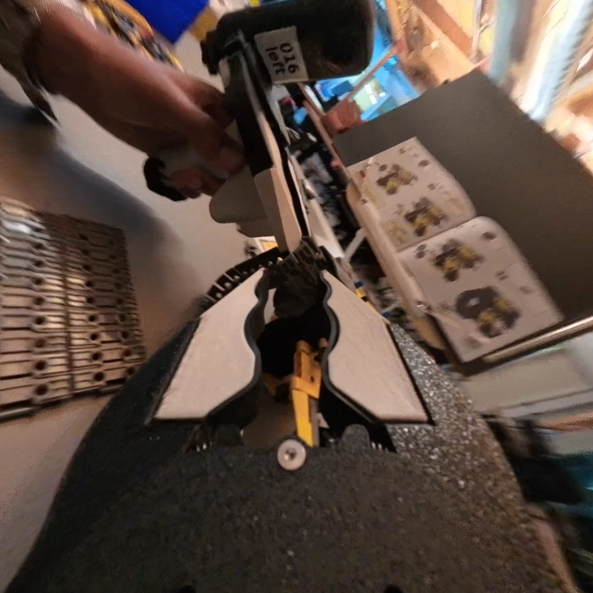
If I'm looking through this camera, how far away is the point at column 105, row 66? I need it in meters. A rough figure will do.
Somewhere near 0.15m.
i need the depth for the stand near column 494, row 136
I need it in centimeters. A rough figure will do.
40cm or so.
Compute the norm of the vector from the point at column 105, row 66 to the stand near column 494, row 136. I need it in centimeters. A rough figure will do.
About 51cm apart.
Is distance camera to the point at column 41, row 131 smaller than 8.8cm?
no
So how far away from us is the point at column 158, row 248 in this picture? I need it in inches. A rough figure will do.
The depth is 9in.
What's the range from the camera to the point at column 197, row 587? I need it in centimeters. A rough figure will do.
The depth is 4cm.
